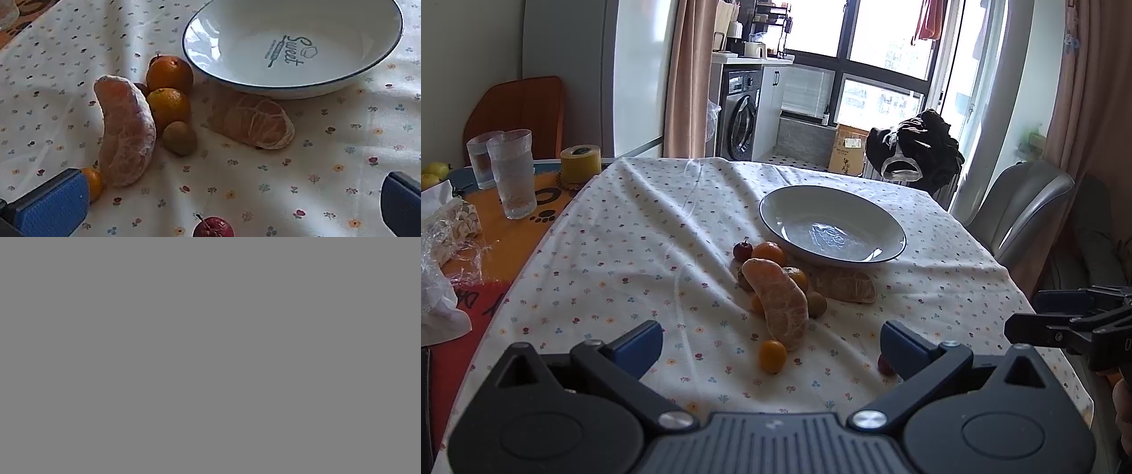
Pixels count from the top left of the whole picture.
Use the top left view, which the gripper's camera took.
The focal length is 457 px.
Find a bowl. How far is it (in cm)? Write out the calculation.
Position in the image: (294, 34)
Endpoints: (182, 46), (403, 28)
Apparent size = sqrt((403 - 182)^2 + (46 - 28)^2) = 222 px
Physical size: about 20.1 cm
Distance = focal length * physical size / apparent size = 457 * 20.1 / 222 = 41.4 cm
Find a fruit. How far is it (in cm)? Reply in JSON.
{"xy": [168, 104], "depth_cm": 36.3}
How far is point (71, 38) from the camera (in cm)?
55.7
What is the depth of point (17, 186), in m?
0.344
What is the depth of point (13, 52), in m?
0.550
